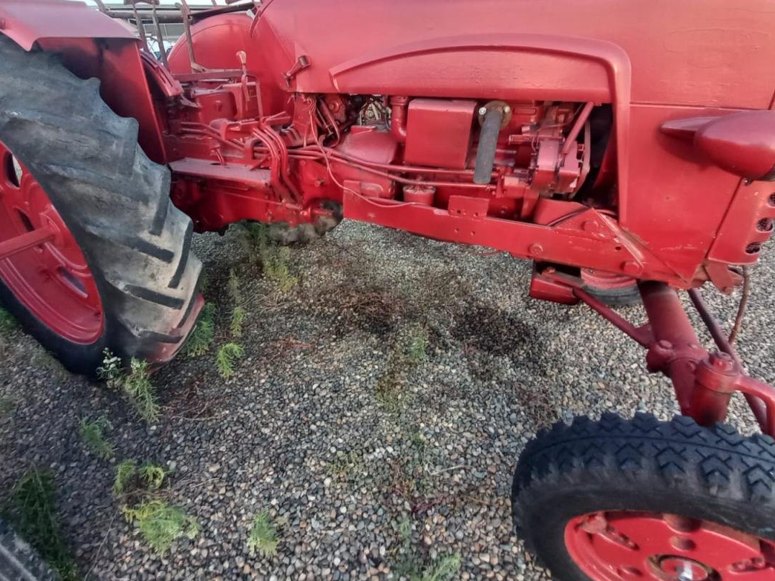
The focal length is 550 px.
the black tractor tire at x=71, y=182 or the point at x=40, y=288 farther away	point at x=40, y=288
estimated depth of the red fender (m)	1.9
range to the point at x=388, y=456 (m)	1.9
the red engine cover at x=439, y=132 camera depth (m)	1.8
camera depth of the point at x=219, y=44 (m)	2.7
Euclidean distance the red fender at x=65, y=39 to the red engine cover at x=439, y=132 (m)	1.3
